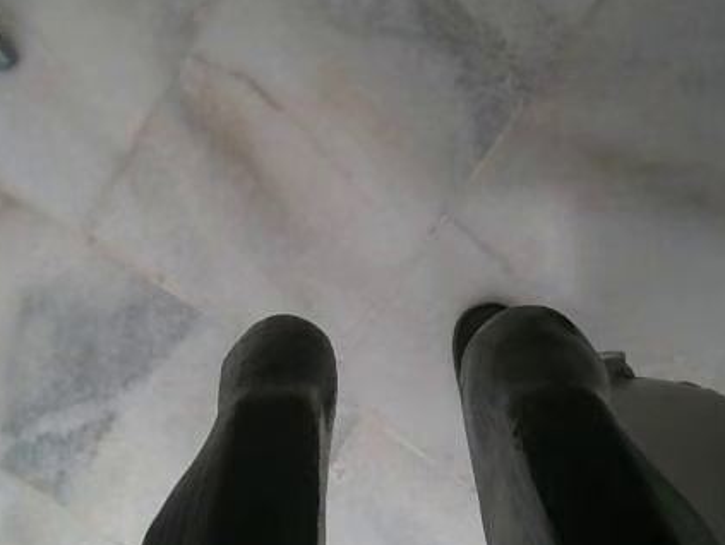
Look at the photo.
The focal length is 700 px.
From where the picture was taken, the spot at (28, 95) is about 0.653 meters away.
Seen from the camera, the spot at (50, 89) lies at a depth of 0.650 meters.
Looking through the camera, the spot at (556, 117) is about 0.595 meters away.
